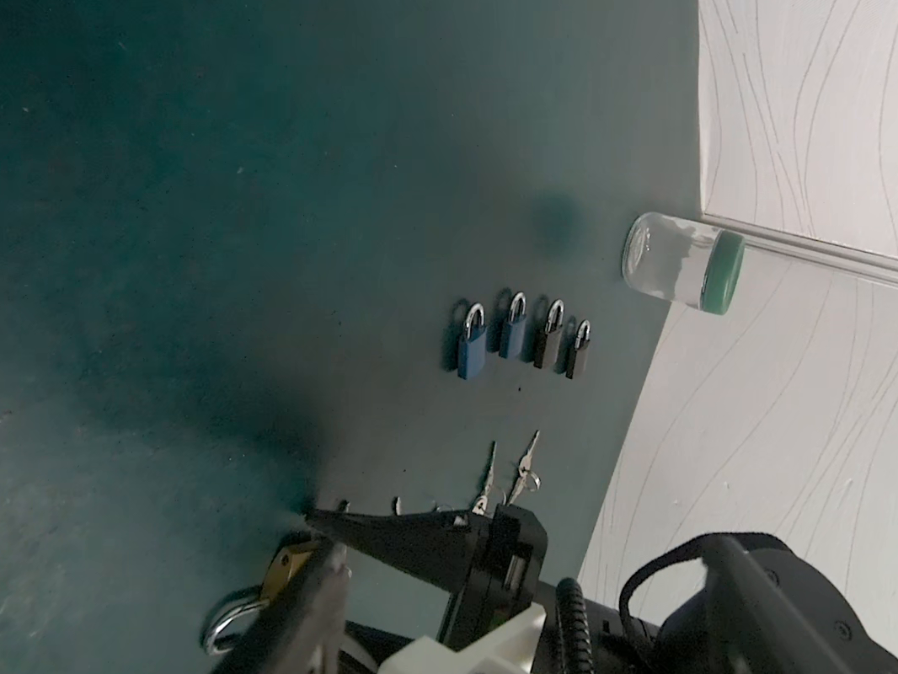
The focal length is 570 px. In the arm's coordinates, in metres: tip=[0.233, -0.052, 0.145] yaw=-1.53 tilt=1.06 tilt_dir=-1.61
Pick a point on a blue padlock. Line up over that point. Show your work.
Blue padlock: at (474, 331)
Spot straight below the gripper: (63, 317)
Error right in the image ≈ 0.180 m
Error up in the image ≈ -0.123 m
Image right, in the arm's axes = (cos(yaw), sin(yaw)) = (cos(-1.53), sin(-1.53)) = (0.041, -0.999)
Image up, in the arm's axes = (-sin(yaw), cos(yaw)) = (0.999, 0.041)
Move = error right · image right + error up · image up = 0.180 · (0.041, -0.999) + (-0.123) · (0.999, 0.041) = (-0.115, -0.185) m
Goal = tip + move = (0.233, -0.052) + (-0.115, -0.185) = (0.118, -0.237) m
Length of the move = √((-0.115)² + (-0.185)²) = 0.218 m
Lined up before the move (within 0.02 m)? 0.218 ≥ 0.02, so no
